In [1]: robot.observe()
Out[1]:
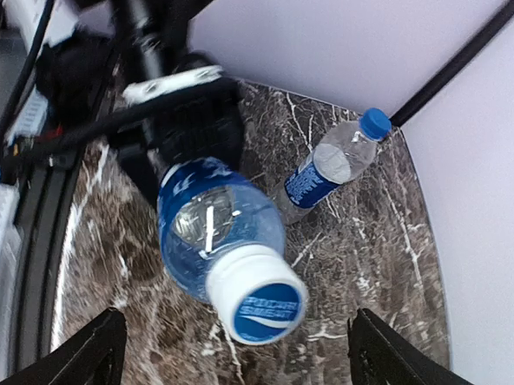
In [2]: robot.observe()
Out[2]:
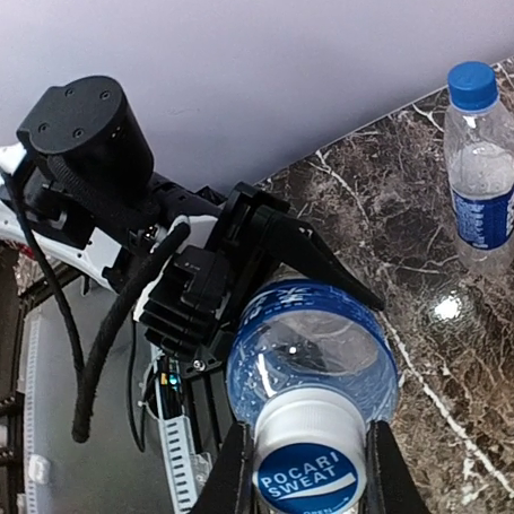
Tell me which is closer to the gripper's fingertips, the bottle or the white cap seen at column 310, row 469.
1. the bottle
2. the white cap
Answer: 2
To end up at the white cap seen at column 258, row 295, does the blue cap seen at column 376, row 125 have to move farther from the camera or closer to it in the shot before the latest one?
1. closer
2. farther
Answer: 1
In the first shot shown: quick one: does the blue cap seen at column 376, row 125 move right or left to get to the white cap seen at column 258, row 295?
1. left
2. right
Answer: 1
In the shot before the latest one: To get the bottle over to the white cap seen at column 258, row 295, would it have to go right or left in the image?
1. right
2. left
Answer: 2
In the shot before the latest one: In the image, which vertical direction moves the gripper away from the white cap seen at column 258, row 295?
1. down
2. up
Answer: 1
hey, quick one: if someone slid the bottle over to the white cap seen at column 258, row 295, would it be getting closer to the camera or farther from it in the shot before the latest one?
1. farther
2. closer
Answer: 2
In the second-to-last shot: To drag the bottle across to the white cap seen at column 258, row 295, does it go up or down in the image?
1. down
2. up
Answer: 1
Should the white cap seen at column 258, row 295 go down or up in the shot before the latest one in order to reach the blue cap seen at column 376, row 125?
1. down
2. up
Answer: 2
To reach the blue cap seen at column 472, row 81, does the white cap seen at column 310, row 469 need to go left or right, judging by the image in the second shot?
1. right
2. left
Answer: 1
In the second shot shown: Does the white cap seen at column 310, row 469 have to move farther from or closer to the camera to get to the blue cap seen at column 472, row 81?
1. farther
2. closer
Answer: 1
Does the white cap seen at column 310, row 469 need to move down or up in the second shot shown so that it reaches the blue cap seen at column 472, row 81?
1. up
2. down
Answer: 1
